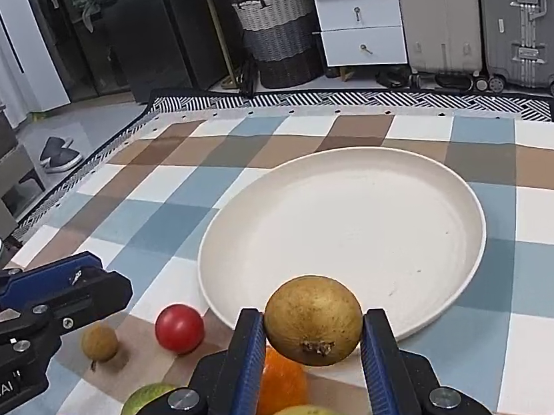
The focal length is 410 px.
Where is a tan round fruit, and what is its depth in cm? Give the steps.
Location: (312, 319)
Endpoints: (264, 320), (362, 320)
Apparent span = 362 - 264 = 98 px
Real span: about 2.8 cm
Distance = focal length * real span / apparent span = 410 * 2.8 / 98 = 11.7 cm
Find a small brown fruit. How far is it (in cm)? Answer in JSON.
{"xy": [97, 340], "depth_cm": 24.4}
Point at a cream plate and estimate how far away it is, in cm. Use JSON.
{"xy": [390, 222], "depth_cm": 29.8}
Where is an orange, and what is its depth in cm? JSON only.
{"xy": [283, 388], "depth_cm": 18.3}
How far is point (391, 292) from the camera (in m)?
0.250
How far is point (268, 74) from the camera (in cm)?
178.7
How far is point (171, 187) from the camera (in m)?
0.419
